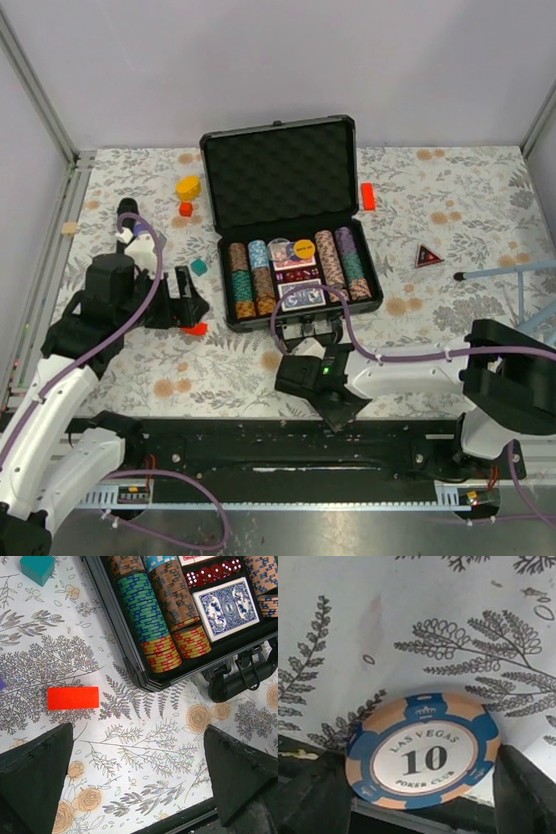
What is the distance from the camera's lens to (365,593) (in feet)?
0.353

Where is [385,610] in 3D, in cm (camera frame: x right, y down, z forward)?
(-0.6, -1.7, 11.1)

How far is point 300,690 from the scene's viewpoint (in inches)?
4.76

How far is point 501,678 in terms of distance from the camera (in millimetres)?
131

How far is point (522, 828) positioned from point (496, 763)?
0.037 meters

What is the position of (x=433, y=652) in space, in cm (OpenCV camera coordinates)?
(0.3, -0.9, 12.1)

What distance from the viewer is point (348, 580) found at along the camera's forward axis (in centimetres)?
10.5

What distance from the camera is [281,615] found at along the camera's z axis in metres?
0.107

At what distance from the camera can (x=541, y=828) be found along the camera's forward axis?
0.089 metres

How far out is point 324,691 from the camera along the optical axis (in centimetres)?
12.2

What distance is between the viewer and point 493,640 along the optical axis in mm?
122

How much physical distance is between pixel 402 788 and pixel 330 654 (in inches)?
1.65

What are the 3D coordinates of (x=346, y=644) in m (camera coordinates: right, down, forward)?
(-0.015, -0.011, 0.115)

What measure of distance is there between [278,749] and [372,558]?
6.1 cm

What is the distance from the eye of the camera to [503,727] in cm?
14.2
